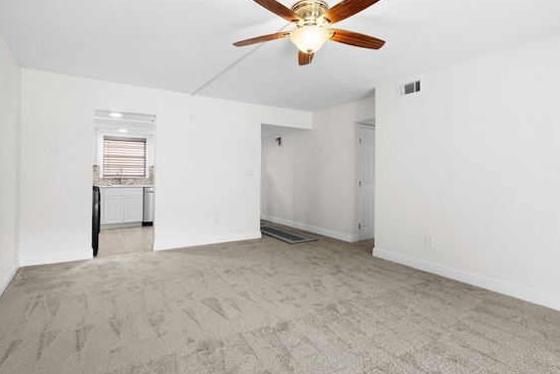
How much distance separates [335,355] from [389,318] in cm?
74

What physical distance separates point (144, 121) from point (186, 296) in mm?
4447

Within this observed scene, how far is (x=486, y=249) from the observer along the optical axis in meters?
3.19

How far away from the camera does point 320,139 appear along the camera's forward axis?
5.98 m

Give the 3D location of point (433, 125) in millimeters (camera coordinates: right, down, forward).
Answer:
(1796, -723, 3664)

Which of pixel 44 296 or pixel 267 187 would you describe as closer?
pixel 44 296

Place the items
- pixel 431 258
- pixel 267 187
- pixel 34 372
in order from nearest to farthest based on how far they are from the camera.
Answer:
pixel 34 372
pixel 431 258
pixel 267 187

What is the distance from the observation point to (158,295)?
2894mm

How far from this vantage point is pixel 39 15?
2.45m

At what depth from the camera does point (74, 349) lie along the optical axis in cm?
196

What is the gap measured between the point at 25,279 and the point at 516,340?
4476mm

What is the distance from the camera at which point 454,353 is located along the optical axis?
1970mm

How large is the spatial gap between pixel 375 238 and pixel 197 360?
3132 mm

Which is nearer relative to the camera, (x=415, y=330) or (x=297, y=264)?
(x=415, y=330)

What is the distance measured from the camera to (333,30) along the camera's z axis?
2.24 meters

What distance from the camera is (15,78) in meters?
3.41

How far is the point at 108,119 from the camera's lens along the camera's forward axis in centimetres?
600

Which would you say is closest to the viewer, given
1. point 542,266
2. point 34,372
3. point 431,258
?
point 34,372

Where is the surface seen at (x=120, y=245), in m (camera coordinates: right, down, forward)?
(-2.60, 0.96, 5.01)

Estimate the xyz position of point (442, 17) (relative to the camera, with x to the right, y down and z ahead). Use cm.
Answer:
(127, -132, 245)

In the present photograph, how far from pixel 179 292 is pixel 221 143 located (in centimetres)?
278

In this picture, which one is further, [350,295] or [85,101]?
[85,101]

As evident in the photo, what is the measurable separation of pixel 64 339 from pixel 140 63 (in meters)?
2.80
